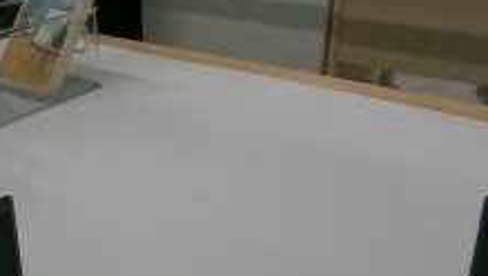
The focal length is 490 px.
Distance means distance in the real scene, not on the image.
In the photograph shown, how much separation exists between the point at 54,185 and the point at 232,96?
195mm

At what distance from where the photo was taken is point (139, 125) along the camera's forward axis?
1.267 feet

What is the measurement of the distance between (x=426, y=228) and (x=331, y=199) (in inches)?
2.16

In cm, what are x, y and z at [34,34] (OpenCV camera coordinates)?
(-18.4, -9.1, 42.1)

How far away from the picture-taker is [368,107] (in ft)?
1.398

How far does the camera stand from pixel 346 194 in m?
0.299

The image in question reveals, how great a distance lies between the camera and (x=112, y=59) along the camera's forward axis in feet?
1.828

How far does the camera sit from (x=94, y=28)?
44.0 cm

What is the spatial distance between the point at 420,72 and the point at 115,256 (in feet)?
4.612

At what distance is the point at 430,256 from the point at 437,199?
60mm

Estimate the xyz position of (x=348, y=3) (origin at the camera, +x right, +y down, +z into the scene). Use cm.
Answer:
(30.6, -39.6, 151.4)

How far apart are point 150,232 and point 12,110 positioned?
21.2cm

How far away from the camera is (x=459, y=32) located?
139.9 centimetres

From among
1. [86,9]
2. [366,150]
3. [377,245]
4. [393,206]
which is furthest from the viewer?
[86,9]

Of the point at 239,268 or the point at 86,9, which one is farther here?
the point at 86,9

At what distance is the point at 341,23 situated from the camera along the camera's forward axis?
1.548 meters

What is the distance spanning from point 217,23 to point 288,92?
1.317 m

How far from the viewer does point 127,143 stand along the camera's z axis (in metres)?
0.358

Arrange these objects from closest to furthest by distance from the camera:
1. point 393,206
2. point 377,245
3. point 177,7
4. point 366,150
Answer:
point 377,245
point 393,206
point 366,150
point 177,7

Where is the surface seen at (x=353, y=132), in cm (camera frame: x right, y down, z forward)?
(8.2, -0.3, 38.0)

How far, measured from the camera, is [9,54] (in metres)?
0.400

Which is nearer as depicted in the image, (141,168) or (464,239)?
(464,239)

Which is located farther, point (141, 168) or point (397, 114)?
point (397, 114)
